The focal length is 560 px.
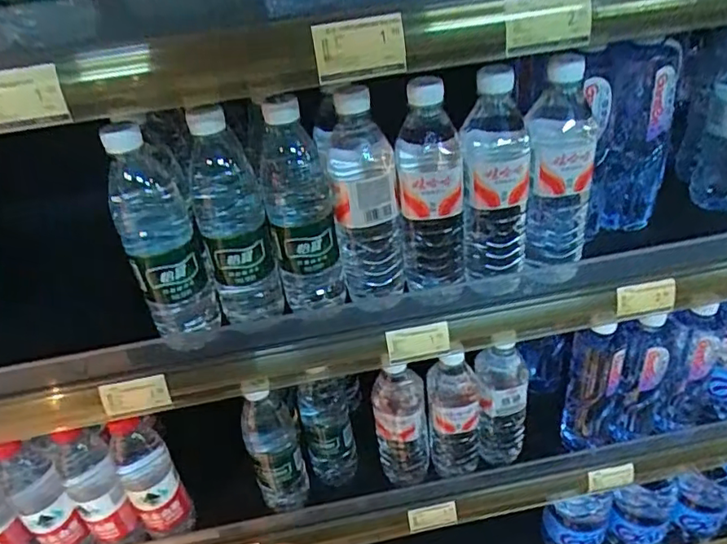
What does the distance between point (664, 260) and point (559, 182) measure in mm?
163

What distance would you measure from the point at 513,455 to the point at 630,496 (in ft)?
0.906

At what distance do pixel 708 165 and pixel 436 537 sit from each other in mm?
761

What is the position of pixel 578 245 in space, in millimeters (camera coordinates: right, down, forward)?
(223, -28, 586)

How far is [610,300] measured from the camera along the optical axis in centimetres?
61.1

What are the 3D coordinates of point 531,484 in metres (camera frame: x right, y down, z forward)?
(0.233, 0.295, 0.780)

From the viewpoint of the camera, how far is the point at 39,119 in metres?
0.407

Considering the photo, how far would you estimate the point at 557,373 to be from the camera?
878 mm

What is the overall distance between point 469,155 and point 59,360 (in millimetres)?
456

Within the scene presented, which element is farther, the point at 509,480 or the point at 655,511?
the point at 655,511

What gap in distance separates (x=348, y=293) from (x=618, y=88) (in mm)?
354

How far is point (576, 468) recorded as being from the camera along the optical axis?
777 millimetres

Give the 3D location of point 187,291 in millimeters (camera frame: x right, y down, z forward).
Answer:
(-172, 19, 549)

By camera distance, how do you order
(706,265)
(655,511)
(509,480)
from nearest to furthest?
(706,265), (509,480), (655,511)

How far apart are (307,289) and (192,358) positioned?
13.7cm

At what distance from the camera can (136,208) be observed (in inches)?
20.61

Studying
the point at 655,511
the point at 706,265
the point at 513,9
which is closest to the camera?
the point at 513,9

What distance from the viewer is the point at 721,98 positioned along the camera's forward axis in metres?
0.626

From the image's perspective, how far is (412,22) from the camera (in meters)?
0.419

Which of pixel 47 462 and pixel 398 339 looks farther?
pixel 47 462

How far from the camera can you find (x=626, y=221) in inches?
26.67

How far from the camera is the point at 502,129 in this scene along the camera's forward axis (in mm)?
547

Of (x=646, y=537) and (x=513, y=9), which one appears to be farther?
(x=646, y=537)
